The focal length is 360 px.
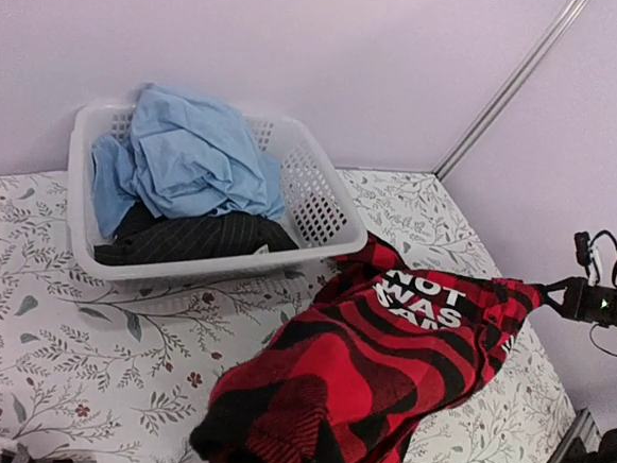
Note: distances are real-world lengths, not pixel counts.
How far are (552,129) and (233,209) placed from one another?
0.722 metres

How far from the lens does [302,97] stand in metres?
0.549

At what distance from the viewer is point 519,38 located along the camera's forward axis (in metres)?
0.615

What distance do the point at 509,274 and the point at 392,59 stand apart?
1.916 feet

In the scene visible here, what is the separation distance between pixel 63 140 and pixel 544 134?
0.934 m

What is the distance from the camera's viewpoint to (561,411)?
1.881 ft

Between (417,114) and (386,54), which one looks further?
(417,114)

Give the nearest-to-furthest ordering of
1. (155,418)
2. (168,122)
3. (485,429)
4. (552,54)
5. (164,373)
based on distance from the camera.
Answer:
(155,418), (164,373), (168,122), (485,429), (552,54)

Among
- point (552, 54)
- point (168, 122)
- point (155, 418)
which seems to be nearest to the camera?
point (155, 418)

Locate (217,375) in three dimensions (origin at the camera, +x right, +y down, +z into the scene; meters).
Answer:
(-0.101, 0.160, 0.371)

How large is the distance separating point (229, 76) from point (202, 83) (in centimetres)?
4.0

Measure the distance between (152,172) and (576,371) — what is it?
0.928 m

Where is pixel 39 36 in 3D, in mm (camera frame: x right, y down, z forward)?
(-299, -220, 287)

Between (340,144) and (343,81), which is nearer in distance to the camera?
(343,81)

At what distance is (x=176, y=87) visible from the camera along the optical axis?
431 mm

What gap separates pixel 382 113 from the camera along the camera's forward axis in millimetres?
659

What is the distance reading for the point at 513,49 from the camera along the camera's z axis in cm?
63.9

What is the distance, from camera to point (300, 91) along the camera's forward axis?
1.766 ft

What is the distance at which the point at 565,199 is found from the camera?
0.669 m

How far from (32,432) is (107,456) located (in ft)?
0.263

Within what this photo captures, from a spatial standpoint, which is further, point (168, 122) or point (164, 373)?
point (168, 122)

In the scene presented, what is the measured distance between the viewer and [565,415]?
571 millimetres

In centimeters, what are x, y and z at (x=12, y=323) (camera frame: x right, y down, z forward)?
(-31.9, 9.9, 29.1)
